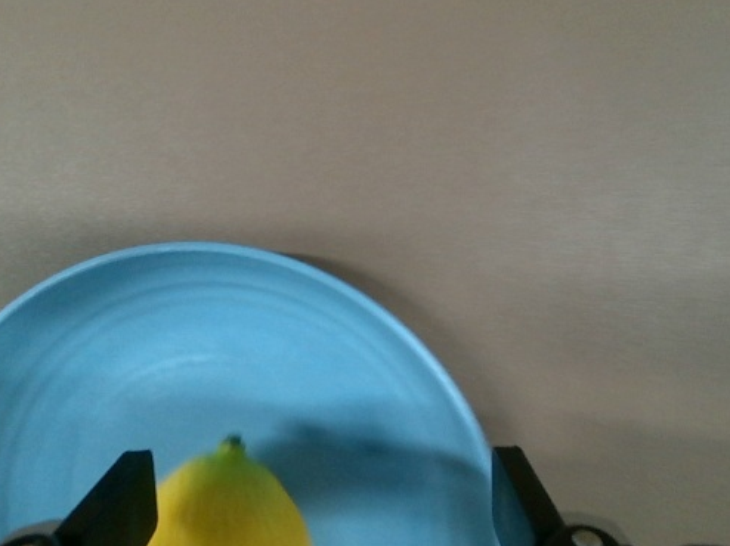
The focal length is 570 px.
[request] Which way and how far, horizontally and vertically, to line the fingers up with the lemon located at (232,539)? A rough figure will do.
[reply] left 26 millimeters and down 23 millimeters
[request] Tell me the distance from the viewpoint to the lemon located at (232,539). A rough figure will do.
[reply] 162 millimeters
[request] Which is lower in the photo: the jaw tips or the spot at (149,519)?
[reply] the spot at (149,519)
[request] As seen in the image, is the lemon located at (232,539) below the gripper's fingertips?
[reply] yes
